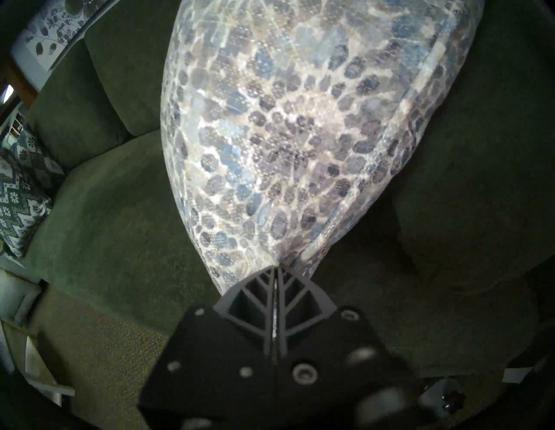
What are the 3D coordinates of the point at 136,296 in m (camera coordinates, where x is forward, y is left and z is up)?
(0.339, 0.239, -0.145)

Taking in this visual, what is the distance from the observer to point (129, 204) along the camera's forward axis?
46.4cm

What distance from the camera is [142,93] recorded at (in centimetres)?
58.9

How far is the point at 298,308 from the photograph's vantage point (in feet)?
0.279

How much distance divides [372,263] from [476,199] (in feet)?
0.415

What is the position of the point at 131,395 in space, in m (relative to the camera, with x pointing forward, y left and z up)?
(0.750, 0.652, -0.837)

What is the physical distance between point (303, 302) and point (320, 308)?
0.46 inches

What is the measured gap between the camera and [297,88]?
8.8cm

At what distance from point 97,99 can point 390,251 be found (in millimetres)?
992

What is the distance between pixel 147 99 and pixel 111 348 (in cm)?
119.6

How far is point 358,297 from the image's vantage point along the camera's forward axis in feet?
0.704

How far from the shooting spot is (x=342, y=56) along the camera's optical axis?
81 mm

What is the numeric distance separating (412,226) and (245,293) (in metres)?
0.148

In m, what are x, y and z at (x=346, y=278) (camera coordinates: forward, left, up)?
(0.225, -0.080, -0.071)

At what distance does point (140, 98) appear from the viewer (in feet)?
1.975

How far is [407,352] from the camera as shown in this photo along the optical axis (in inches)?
7.35

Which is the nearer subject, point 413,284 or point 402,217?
point 402,217

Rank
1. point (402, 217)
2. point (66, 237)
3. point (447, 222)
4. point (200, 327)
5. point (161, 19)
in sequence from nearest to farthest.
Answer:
point (200, 327) < point (447, 222) < point (402, 217) < point (161, 19) < point (66, 237)

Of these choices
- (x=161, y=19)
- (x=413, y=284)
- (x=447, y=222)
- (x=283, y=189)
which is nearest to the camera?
(x=283, y=189)

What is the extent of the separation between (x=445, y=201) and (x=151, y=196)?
498mm

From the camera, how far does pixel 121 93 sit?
0.608m

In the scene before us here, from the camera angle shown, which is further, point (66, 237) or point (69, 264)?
point (66, 237)

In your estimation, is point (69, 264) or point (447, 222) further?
point (69, 264)
